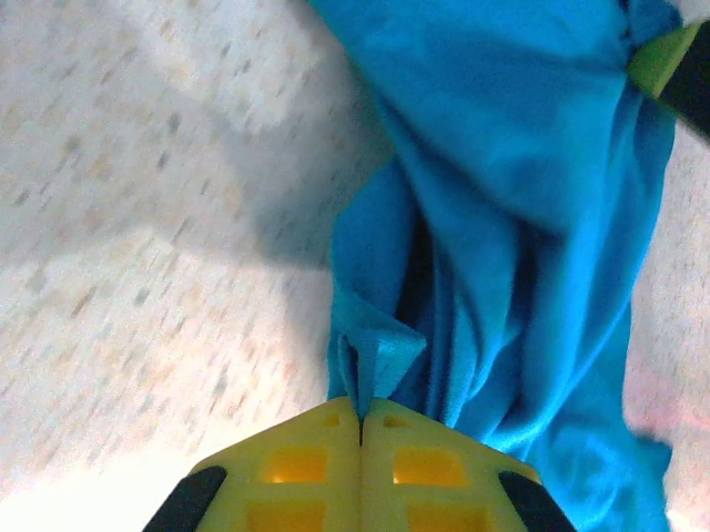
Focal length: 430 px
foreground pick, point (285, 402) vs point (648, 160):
point (285, 402)
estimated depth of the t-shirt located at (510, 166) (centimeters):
16.8
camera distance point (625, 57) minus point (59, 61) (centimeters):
11.6
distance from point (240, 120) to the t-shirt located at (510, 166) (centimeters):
10.3
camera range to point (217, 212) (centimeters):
13.5
